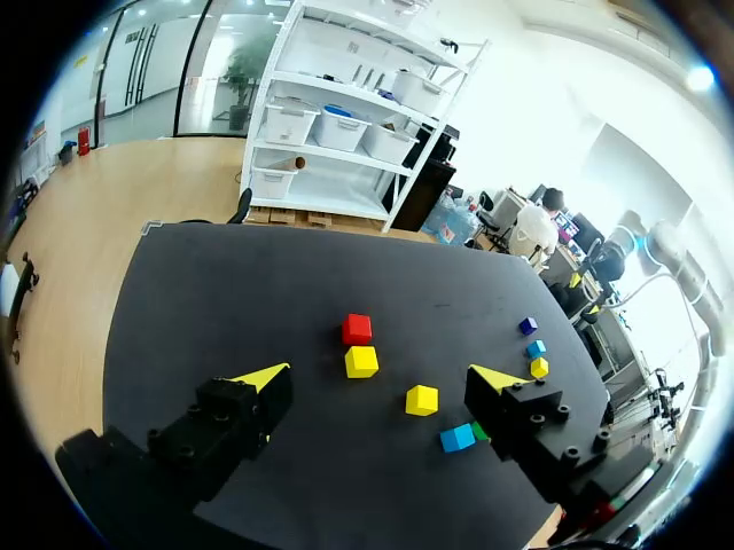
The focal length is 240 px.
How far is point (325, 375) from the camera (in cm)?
26.6
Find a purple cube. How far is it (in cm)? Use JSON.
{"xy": [529, 325], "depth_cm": 48.6}
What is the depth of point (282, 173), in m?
1.267
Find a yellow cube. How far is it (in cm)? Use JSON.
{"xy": [421, 400], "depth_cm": 26.2}
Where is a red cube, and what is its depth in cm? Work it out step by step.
Pixel: (358, 325)
Endpoints: (342, 330), (371, 330)
Apparent size = 371 − 342 = 29 px
Actual size ≈ 3.6 cm
Depth = focal length × actual size ÷ apparent size = 240 × 3.6 ÷ 29 = 29.8 cm
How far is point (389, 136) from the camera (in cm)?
132.6
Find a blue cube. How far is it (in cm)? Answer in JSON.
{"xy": [460, 438], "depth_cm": 23.8}
